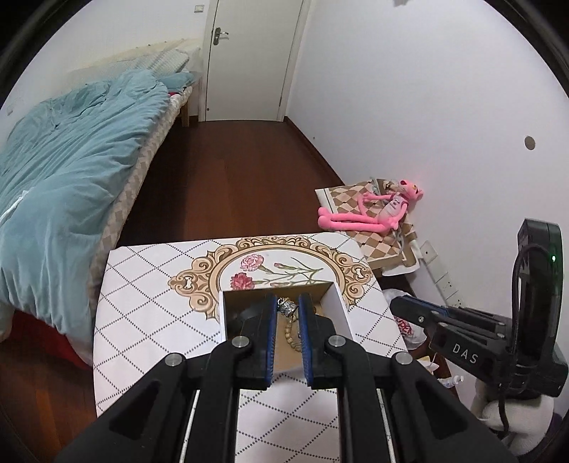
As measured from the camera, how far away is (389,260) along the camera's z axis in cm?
79.0

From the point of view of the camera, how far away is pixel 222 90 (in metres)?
1.722

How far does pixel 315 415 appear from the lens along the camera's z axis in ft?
0.818

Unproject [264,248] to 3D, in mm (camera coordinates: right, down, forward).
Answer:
(-44, 14, 439)

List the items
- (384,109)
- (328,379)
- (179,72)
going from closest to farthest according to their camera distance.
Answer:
(328,379) < (384,109) < (179,72)

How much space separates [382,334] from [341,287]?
0.124 meters

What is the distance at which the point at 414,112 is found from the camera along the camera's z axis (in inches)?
28.33

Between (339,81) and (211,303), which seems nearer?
(211,303)

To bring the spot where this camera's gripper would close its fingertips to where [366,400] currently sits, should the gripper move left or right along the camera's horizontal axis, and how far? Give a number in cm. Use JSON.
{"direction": "right", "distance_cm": 2.2}

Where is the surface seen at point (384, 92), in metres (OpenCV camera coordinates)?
(0.506, -0.769, 0.842)

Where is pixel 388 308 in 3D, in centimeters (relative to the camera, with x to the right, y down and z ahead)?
(20.7, 13.6, 39.4)

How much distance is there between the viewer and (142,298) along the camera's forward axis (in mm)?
315

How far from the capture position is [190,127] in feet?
5.898

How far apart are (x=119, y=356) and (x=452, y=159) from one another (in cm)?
109.4

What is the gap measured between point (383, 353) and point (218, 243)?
383 millimetres

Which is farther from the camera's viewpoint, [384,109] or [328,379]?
[384,109]

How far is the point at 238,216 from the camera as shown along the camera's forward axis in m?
1.125

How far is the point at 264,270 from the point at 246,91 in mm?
2135

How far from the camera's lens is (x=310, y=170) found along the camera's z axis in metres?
1.570

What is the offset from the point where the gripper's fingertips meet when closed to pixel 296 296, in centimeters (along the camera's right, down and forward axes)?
(1.6, 5.1, 20.8)

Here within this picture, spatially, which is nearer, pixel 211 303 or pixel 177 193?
pixel 211 303

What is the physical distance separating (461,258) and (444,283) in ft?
0.449

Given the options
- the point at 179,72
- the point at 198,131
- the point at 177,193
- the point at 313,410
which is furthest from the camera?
the point at 198,131

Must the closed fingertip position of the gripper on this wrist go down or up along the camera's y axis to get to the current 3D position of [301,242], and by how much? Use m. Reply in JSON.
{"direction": "up", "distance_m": 0.033}

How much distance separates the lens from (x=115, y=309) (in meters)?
0.285

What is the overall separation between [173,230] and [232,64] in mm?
1718

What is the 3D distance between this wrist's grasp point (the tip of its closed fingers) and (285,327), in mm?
234
